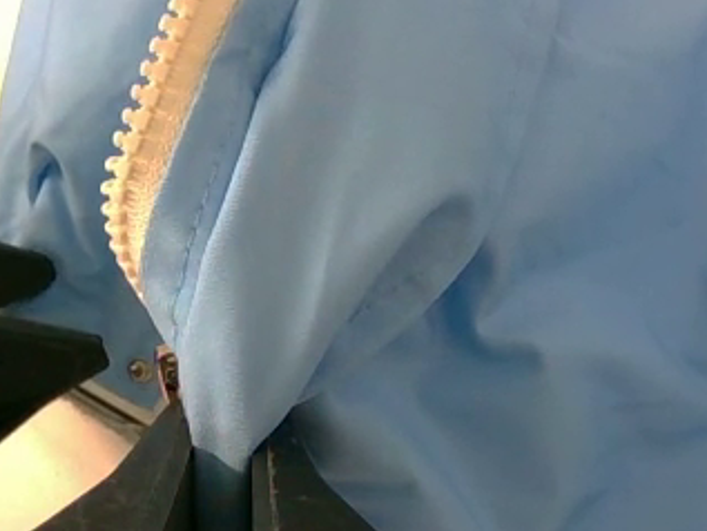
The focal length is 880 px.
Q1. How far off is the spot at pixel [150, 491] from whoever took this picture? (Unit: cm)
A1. 10.1

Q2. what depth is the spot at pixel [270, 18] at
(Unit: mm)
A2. 130

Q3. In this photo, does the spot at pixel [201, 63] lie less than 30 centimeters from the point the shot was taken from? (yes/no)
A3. yes

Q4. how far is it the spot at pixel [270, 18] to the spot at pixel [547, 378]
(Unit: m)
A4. 0.136

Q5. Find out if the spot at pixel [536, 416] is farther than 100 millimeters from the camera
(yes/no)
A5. yes

